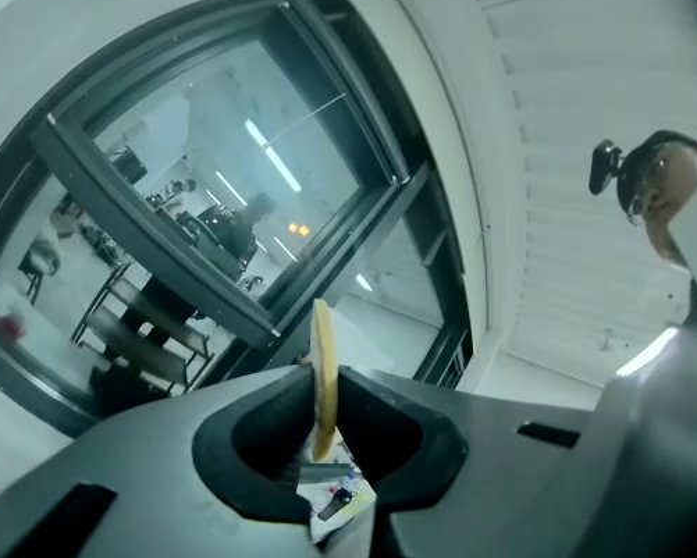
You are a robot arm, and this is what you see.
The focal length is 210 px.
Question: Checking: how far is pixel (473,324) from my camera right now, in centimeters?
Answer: Roughly 200.1 cm

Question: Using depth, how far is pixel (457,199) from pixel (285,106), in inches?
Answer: Roughly 39.8 in

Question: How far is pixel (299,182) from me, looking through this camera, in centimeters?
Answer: Roughly 70.8 cm

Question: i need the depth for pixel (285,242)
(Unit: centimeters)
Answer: Roughly 71.8 cm

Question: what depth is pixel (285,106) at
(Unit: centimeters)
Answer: Roughly 60.1 cm

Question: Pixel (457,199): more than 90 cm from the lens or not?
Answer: Yes

